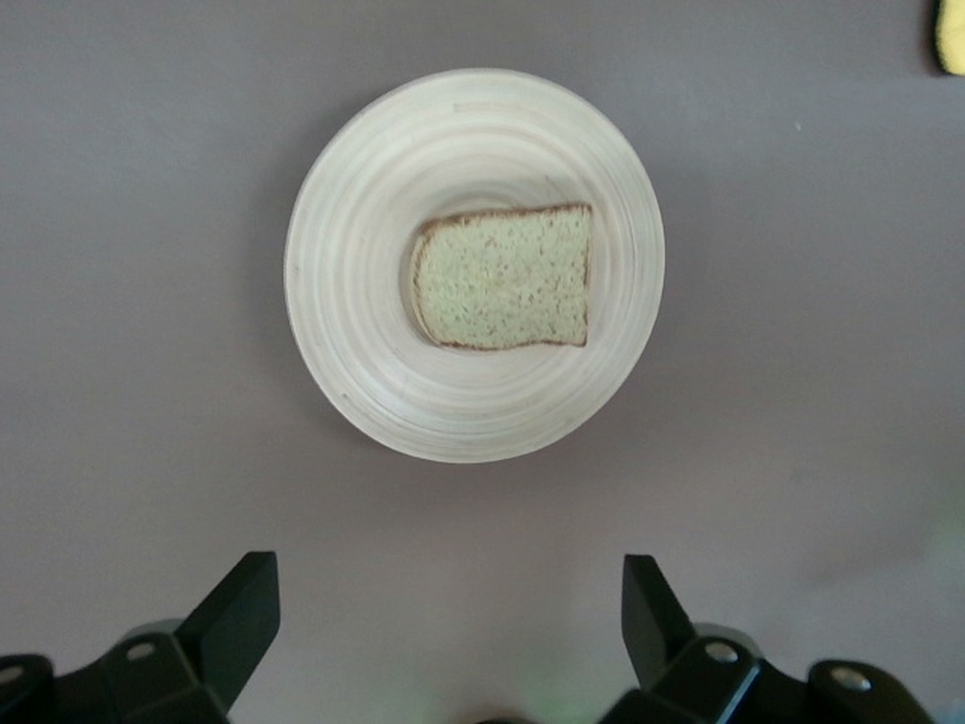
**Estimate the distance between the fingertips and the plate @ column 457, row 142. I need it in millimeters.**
roughly 349 mm

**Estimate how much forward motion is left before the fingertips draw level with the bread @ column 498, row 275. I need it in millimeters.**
roughly 309 mm

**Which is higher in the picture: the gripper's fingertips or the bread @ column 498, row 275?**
the bread @ column 498, row 275

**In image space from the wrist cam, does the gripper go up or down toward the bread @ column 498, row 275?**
up

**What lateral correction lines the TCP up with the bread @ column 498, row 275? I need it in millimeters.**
right 19 mm

